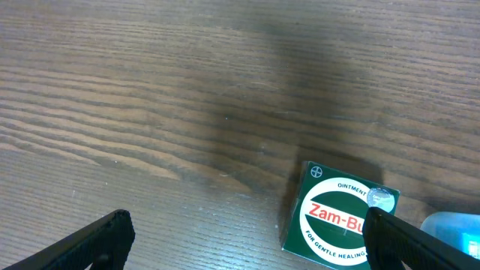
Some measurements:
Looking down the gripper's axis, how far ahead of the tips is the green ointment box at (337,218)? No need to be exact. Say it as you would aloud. fifty millimetres
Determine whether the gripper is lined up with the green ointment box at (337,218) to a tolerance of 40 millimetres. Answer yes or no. no
